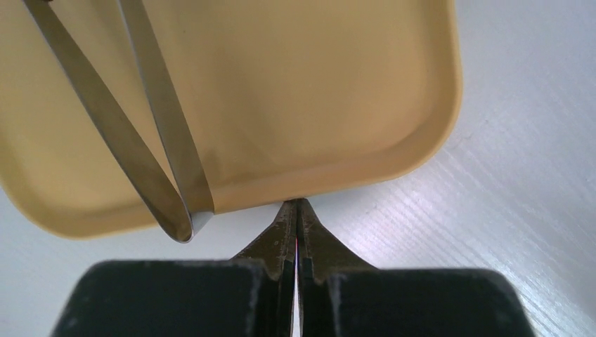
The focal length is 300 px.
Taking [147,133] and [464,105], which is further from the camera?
[147,133]

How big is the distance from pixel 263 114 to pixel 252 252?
7.3cm

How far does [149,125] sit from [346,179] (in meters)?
0.100

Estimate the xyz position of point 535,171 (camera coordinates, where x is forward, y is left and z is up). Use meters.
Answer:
(0.133, -0.104, -0.001)

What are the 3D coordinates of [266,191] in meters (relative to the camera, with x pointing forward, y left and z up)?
(0.145, 0.017, -0.011)

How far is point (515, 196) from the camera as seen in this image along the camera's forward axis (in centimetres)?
13.8

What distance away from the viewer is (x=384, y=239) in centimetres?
15.3

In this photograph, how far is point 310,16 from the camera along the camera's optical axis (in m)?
0.123

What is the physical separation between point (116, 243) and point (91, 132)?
0.217 ft

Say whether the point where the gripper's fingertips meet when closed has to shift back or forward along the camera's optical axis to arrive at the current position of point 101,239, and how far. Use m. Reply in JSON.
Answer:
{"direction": "forward", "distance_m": 0.027}

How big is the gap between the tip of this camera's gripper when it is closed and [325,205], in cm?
1.4

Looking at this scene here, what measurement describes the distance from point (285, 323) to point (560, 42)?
0.466 ft

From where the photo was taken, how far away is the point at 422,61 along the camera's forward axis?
12.4cm

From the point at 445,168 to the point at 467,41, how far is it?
0.054 m

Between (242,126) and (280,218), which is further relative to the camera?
(242,126)

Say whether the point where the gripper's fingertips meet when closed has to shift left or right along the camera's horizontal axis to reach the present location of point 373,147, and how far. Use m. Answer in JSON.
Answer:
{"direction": "right", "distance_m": 0.035}

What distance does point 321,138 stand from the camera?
13.8cm

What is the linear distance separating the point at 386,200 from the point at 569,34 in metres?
0.096

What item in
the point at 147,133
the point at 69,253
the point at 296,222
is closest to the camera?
the point at 296,222

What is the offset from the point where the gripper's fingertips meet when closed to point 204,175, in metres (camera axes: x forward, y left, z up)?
(0.001, 0.046, 0.013)

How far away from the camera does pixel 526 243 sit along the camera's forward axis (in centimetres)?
14.4

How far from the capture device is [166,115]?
5.47 inches

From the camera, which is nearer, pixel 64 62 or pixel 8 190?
pixel 64 62

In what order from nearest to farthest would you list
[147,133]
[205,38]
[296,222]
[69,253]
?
[296,222]
[205,38]
[147,133]
[69,253]

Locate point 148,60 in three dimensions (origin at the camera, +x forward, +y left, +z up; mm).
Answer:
(132, 67, 48)

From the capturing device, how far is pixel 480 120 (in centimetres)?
12.9

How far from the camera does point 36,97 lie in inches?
5.96
